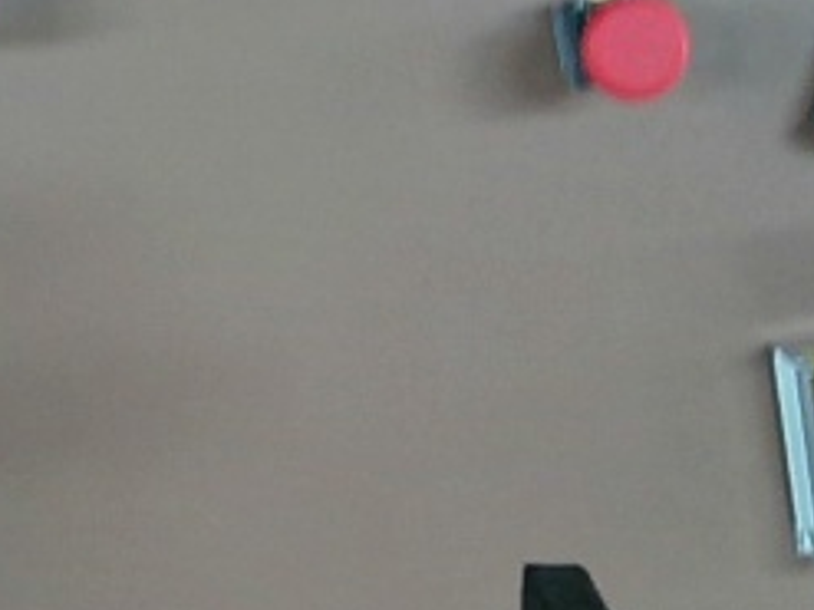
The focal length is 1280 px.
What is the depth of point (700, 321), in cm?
54.6
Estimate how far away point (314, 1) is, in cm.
53.5
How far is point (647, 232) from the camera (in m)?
0.543
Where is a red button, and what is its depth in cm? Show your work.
Location: (634, 44)
Opposite edges: (581, 47), (690, 47)
Size in the image = 690 − 581 = 109 px
Real size ≈ 3.8 cm
Depth = focal length × real size ÷ size in the image = 1280 × 3.8 ÷ 109 = 44.6 cm
